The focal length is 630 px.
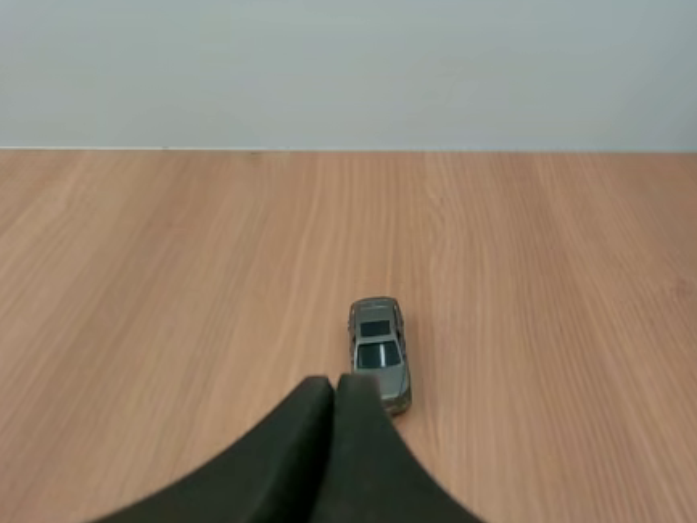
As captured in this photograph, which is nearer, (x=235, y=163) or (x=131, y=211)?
(x=131, y=211)

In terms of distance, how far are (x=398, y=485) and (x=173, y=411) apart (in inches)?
9.20

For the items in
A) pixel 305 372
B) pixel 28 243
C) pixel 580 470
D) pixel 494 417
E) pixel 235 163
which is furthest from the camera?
pixel 235 163

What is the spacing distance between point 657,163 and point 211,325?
0.344 m

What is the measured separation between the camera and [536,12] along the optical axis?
0.409 m

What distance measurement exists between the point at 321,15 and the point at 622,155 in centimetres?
25.1

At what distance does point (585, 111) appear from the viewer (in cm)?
45.2

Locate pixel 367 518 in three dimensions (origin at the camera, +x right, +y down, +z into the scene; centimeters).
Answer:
(0.2, 2.6, 6.5)

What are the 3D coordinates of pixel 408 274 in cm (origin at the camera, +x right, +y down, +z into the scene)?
(3.5, 0.7, 36.0)

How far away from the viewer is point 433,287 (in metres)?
0.350

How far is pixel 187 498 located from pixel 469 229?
0.340m

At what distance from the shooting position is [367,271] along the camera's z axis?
1.197 ft

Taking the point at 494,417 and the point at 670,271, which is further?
the point at 670,271

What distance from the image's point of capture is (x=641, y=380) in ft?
0.942

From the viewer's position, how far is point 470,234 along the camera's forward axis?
1.275ft

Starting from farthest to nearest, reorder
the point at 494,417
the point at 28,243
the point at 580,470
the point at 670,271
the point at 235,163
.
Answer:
1. the point at 235,163
2. the point at 28,243
3. the point at 670,271
4. the point at 494,417
5. the point at 580,470

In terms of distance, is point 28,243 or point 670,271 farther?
point 28,243

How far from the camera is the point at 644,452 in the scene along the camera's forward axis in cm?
25.6

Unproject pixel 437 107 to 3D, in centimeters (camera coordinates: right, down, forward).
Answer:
(6.6, -11.6, 45.8)

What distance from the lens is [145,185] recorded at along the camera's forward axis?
45.3 cm

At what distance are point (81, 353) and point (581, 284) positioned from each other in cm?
26.7

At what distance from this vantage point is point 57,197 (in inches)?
17.53

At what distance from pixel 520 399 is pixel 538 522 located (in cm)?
6.0
